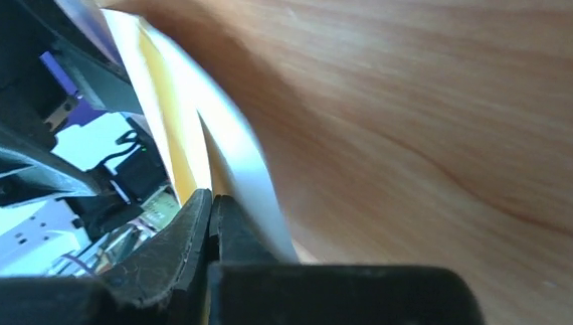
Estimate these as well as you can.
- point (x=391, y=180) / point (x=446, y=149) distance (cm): 2.3
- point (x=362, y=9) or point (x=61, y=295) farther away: point (x=362, y=9)
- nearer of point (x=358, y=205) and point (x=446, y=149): point (x=446, y=149)
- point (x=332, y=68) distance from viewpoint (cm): 7.2
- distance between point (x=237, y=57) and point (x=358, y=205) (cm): 4.8
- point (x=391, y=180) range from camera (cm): 8.7
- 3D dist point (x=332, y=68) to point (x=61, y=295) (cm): 5.4
